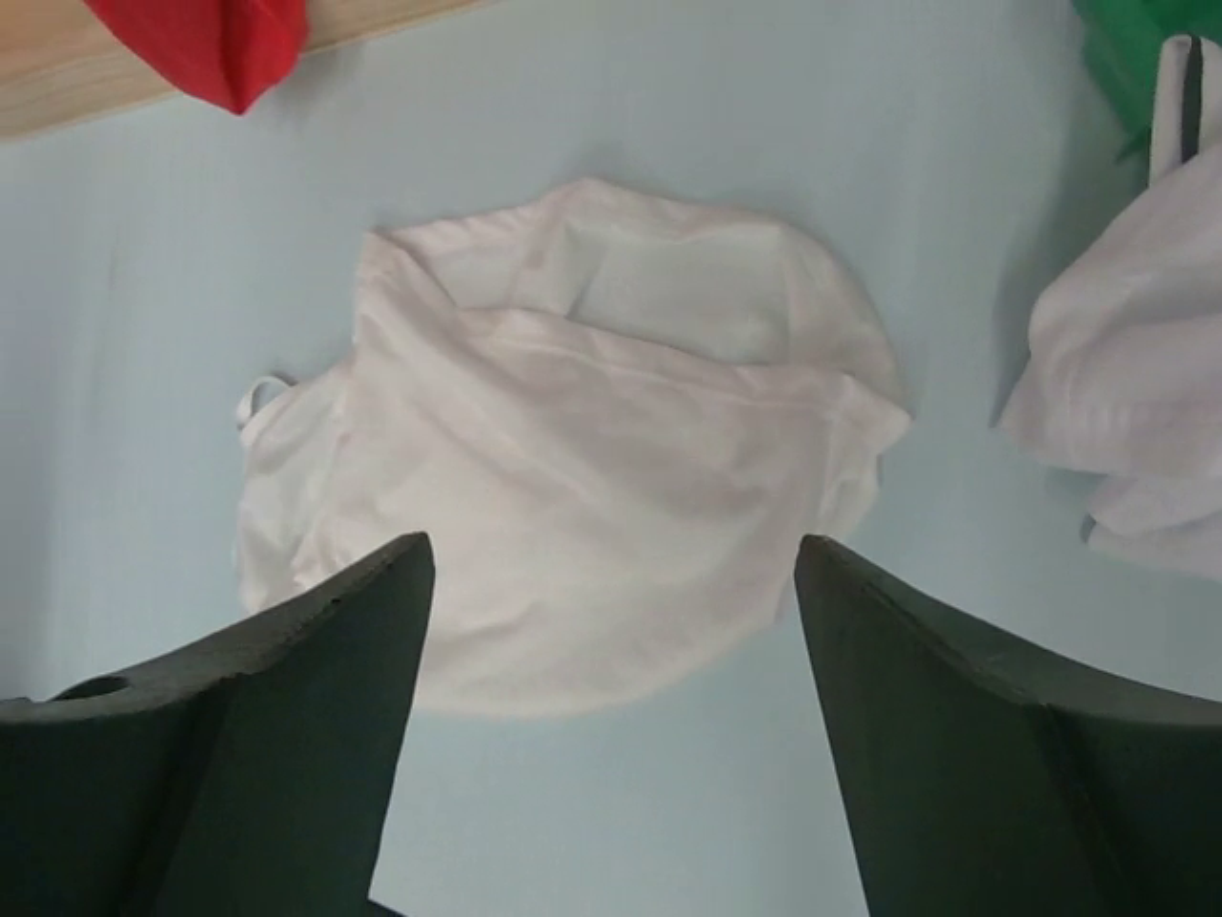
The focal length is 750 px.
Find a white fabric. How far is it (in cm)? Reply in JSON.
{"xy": [617, 392], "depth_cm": 34.9}
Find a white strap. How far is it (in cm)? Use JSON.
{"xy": [256, 400], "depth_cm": 42.5}
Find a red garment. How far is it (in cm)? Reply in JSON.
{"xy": [222, 48], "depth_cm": 35.5}
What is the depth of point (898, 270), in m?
0.308
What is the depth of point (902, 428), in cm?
30.5
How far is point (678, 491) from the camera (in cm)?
33.9
